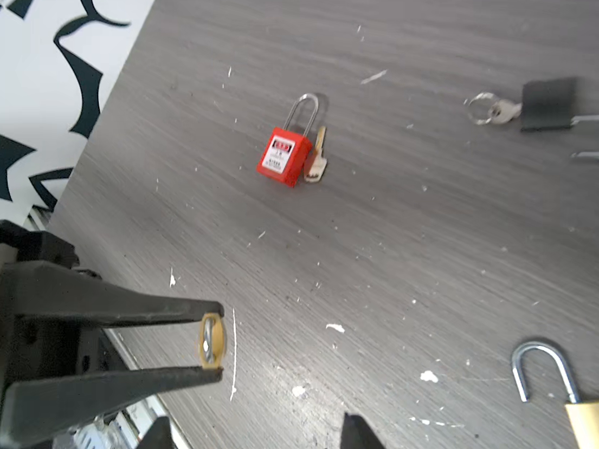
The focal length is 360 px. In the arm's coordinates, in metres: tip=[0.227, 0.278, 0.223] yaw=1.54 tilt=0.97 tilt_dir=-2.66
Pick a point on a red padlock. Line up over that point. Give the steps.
Red padlock: pixel (283, 156)
Going straight down, the gripper lands at: (428, 386)
Gap right in the image: about -0.098 m
Gap up in the image: about 0.190 m
Image right, in the arm's axes = (cos(yaw), sin(yaw)) = (cos(1.54), sin(1.54)) = (0.031, 1.000)
Image up, in the arm's axes = (-sin(yaw), cos(yaw)) = (-1.000, 0.031)
Move = gap right * image right + gap up * image up = -0.098 * (0.031, 1.000) + 0.190 * (-1.000, 0.031) = (-0.193, -0.092) m
Target = tip + move = (0.227, 0.278) + (-0.193, -0.092) = (0.034, 0.186) m
Length of the move = sqrt((-0.193)^2 + (-0.092)^2) = 0.214 m
Lined up before moving (within 0.02 m)? 0.214 >= 0.02, so no
